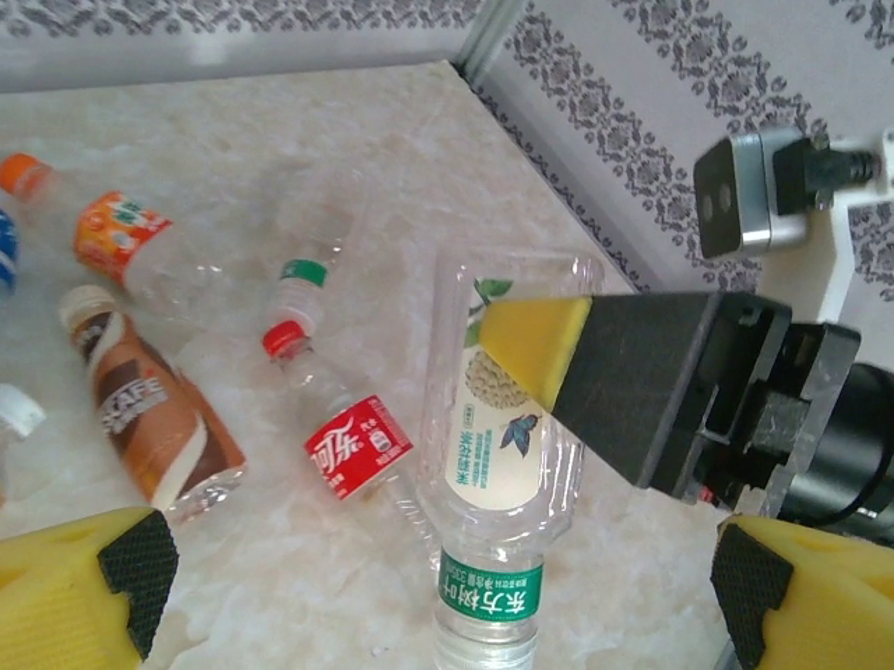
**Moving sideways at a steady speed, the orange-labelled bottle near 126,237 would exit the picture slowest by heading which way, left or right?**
right

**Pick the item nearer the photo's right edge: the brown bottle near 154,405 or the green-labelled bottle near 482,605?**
the green-labelled bottle

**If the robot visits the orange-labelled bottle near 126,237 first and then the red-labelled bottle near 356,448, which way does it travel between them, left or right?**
right

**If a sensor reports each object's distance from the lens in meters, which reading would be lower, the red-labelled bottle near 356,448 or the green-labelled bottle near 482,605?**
the green-labelled bottle

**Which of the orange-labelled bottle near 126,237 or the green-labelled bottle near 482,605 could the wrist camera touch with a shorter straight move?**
the green-labelled bottle

